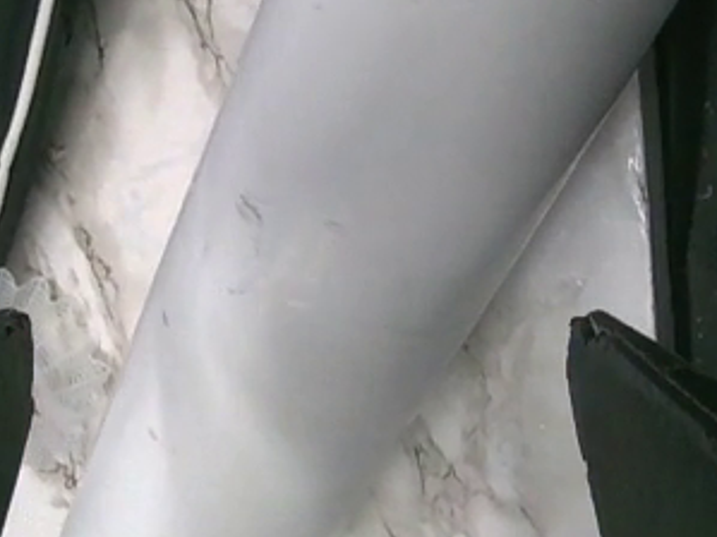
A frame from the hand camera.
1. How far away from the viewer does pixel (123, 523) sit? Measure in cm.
Looking through the camera, pixel (123, 523) is about 22.1 cm away.
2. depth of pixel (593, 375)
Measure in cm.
From where the picture was taken, pixel (593, 375) is about 13.8 cm away.
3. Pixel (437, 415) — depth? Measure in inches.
From the viewpoint of this photo, pixel (437, 415) is 9.7 in away.
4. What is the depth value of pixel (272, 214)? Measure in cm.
Along the camera's viewing axis, pixel (272, 214) is 16.6 cm out.
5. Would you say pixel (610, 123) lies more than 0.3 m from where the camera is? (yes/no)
No
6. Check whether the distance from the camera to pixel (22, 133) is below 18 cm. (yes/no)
No
